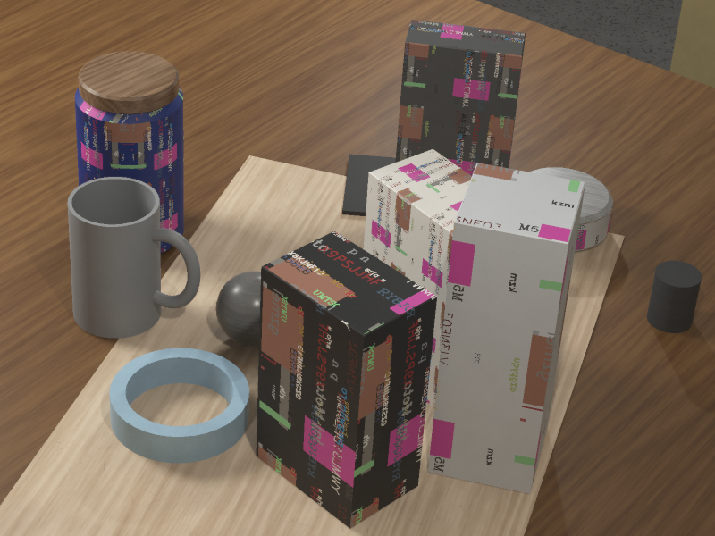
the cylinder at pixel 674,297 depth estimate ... 1.33 m.
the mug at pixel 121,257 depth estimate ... 1.26 m.
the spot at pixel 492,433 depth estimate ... 1.16 m.
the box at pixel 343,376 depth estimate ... 1.09 m.
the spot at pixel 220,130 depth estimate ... 1.56 m.
